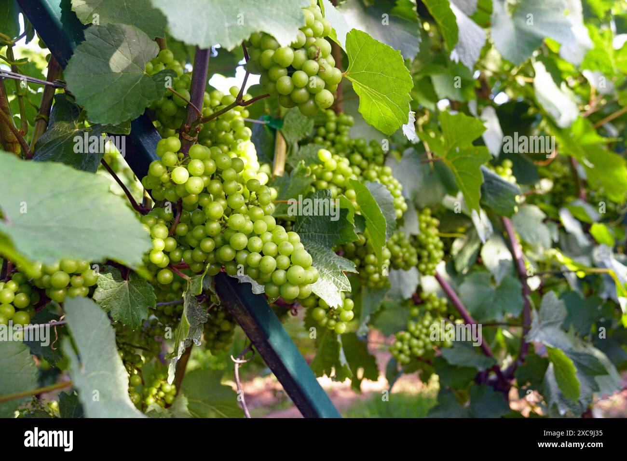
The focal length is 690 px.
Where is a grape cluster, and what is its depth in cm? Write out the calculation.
Pixel: (170, 100)
Edges: (169, 49), (171, 135)
Apparent span = √((171 − 169)² + (135 − 49)²) = 86 px
Actual span ≈ 7.8 cm
Distance = focal length × actual span ÷ apparent span = 690 × 7.8 ÷ 86 = 62.6 cm
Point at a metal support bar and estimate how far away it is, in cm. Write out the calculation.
Pixel: (275, 347)
Edges: (221, 273), (326, 416)
Apparent span = √((326 − 221)² + (416 − 273)²) = 177 px
Actual span ≈ 16.6 cm
Distance = focal length × actual span ÷ apparent span = 690 × 16.6 ÷ 177 = 64.7 cm
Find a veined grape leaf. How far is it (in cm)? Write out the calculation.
Pixel: (96, 361)
Edges: (76, 298), (114, 416)
Apparent span = √((114 − 76)² + (416 − 298)²) = 124 px
Actual span ≈ 8.8 cm
Distance = focal length × actual span ÷ apparent span = 690 × 8.8 ÷ 124 = 49.0 cm
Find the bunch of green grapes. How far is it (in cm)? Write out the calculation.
Pixel: (222, 219)
Edges: (154, 160), (308, 293)
Apparent span = √((308 − 154)² + (293 − 160)²) = 203 px
Actual span ≈ 17.3 cm
Distance = focal length × actual span ÷ apparent span = 690 × 17.3 ÷ 203 = 58.8 cm
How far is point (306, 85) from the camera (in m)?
0.566
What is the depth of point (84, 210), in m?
0.452
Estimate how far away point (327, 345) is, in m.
0.883
